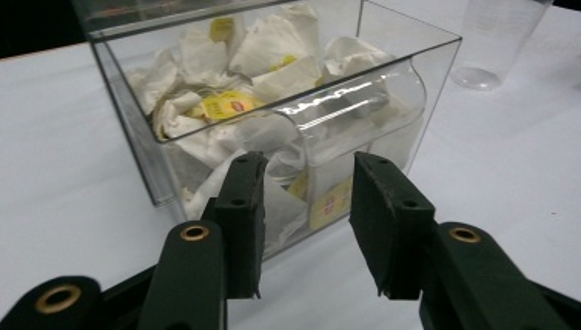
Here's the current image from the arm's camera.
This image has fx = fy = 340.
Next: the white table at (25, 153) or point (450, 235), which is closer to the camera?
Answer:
point (450, 235)
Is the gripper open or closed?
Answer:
The gripper is open, with a gap between its two black fingers.
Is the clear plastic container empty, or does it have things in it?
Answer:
It has things in it.
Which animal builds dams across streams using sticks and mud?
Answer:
The beaver
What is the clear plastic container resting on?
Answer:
It is resting on a white surface that looks like a table.
